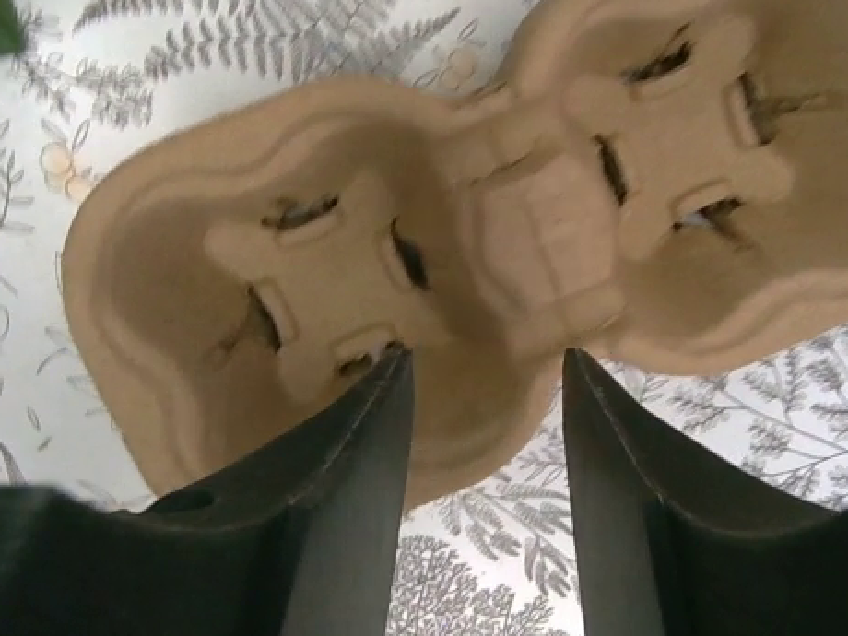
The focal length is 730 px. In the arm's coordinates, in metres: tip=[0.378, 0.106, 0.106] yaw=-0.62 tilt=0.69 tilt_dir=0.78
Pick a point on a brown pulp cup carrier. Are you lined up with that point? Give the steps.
Brown pulp cup carrier: at (699, 172)
Where the gripper would land if lowered straight down: (450, 279)
Error right in the image ≈ 0.066 m
Error up in the image ≈ 0.036 m
Image right, in the arm's axes = (cos(yaw), sin(yaw)) = (cos(-0.62), sin(-0.62)) = (0.814, -0.581)
Image up, in the arm's axes = (-sin(yaw), cos(yaw)) = (0.581, 0.814)
Move = error right × image right + error up × image up = 0.066 × (0.814, -0.581) + 0.036 × (0.581, 0.814) = (0.075, -0.009) m
Goal = tip + move = (0.378, 0.106) + (0.075, -0.009) = (0.453, 0.097) m
Distance to move = √(0.075² + (-0.009)²) = 0.076 m
Lined up (within 0.02 m)? 0.076 ≥ 0.02, so no
